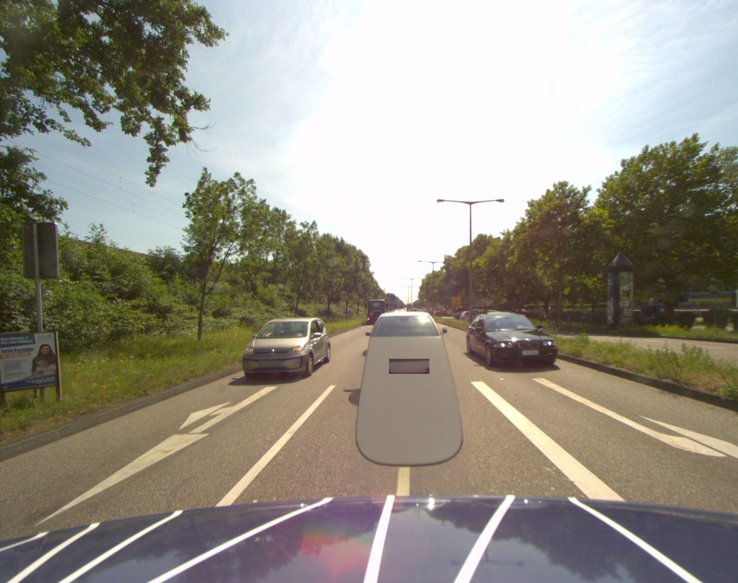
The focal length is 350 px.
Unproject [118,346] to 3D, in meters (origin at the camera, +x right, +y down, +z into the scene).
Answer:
(-9.47, 2.14, 14.01)

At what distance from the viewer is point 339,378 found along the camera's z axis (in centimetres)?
901

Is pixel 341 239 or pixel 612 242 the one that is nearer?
pixel 612 242

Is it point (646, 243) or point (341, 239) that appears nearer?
point (646, 243)

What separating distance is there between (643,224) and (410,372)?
32.9 meters

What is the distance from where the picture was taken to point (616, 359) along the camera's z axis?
8147 millimetres

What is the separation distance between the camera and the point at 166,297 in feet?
63.1

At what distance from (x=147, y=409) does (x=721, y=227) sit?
35.5 metres

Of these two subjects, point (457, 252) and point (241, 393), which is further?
point (457, 252)

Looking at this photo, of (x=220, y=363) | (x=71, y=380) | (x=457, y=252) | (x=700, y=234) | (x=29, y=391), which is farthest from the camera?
(x=457, y=252)

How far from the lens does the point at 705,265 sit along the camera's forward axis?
24694 mm

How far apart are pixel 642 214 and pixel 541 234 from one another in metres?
9.54

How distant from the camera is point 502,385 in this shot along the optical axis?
739cm

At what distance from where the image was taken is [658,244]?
2656 centimetres

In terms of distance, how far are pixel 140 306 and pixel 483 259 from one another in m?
41.8

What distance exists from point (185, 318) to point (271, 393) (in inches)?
527

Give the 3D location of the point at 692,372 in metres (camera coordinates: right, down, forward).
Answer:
(6.28, 1.58, 6.35)

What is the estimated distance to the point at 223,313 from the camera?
23.0m

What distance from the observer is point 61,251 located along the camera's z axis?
17441 mm

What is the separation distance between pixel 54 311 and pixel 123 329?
259 cm

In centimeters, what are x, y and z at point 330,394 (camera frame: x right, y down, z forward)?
(-78, 215, 724)

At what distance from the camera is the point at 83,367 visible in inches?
363

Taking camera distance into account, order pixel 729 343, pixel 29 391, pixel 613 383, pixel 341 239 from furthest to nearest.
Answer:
1. pixel 341 239
2. pixel 729 343
3. pixel 613 383
4. pixel 29 391
